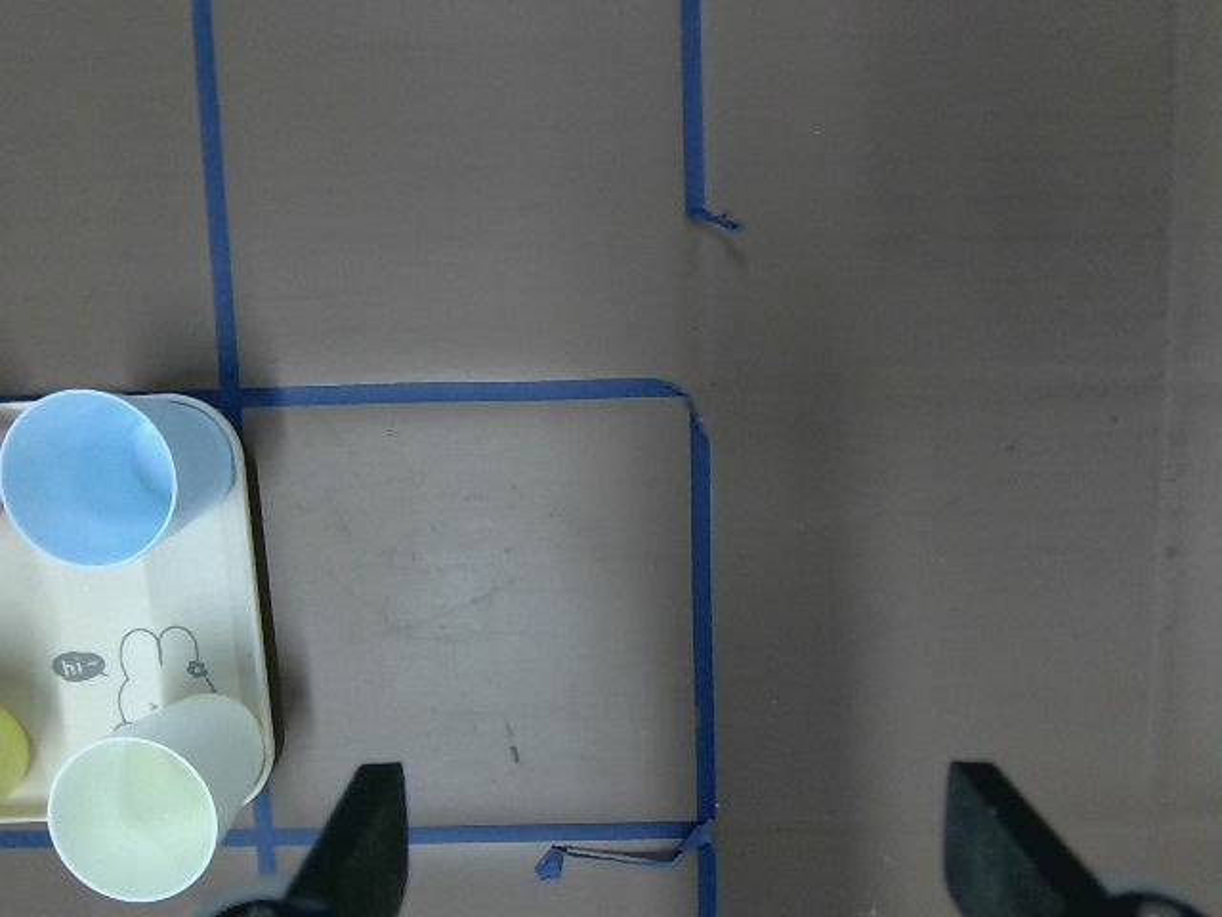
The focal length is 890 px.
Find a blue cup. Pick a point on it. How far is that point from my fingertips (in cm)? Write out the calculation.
Where the fingertips would meet: at (684, 780), depth ≈ 16.0 cm
Blue cup: at (104, 472), depth ≈ 43.6 cm
Forward = object depth - fingertip depth = 43.6 - 16.0 = 27.6 cm
Right of the fingertips ≈ -26.4 cm
Down from the fingertips ≈ -5.2 cm
Distance = √(forward² + right² + down²) = √(27.6² + (-26.4)² + (-5.2)²) = 38.5 cm
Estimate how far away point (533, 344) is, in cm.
45.1
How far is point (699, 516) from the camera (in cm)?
46.1
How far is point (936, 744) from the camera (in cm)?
47.4
